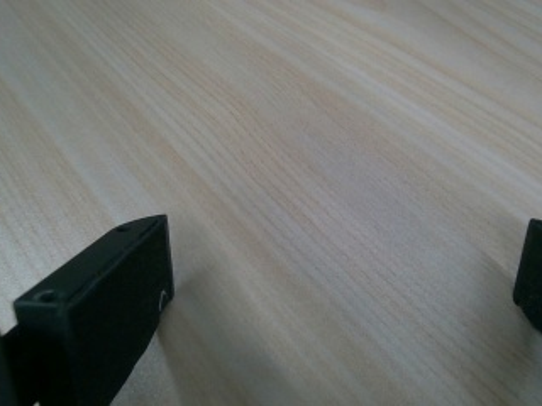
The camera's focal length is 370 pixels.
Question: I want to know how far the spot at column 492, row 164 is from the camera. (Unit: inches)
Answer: 4 in.

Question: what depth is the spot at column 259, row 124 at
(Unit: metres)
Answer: It's about 0.13 m away.

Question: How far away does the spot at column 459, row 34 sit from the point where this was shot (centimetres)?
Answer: It's roughly 14 cm from the lens.

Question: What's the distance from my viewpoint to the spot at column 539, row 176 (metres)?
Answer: Estimated at 0.11 m.

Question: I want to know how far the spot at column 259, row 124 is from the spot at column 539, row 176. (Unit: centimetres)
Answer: About 9 cm apart.

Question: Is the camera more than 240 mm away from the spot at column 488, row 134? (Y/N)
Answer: N.

